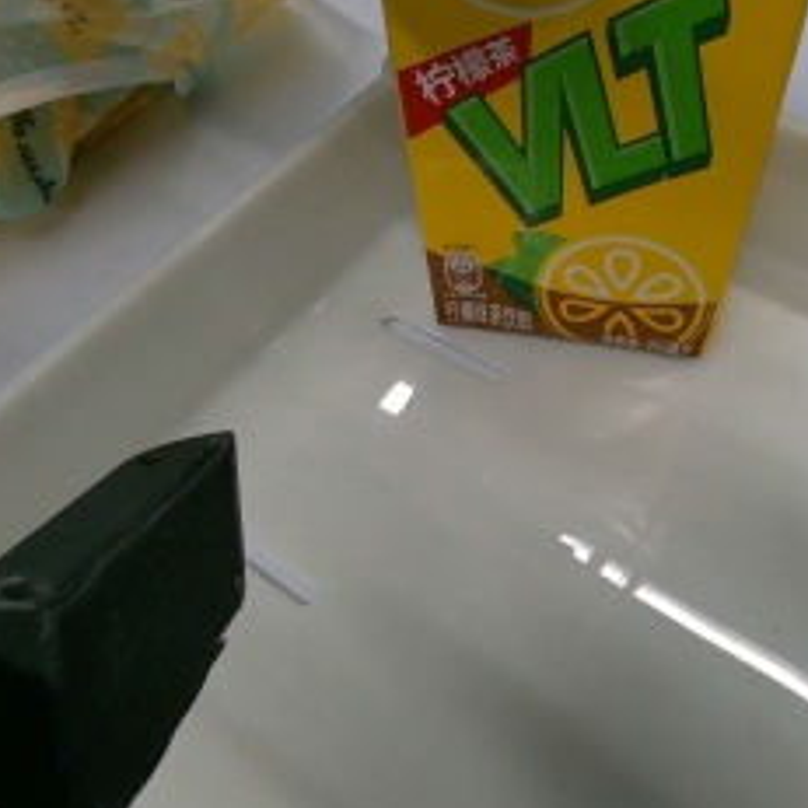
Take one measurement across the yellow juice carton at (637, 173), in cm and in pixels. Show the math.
Physical size ≈ 6.5 cm
Edge pixels: (414, 173), (760, 173)
Apparent size = 760 - 414 = 346 px
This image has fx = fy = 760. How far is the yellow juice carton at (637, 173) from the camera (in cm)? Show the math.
Distance = focal length · physical size / apparent size = 760 · 6.5 / 346 = 14.3 cm
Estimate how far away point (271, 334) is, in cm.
18.7
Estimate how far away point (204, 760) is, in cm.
13.7
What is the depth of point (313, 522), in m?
0.161
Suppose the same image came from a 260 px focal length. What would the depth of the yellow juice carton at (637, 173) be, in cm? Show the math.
Distance = focal length · physical size / apparent size = 260 · 6.5 / 346 = 4.9 cm
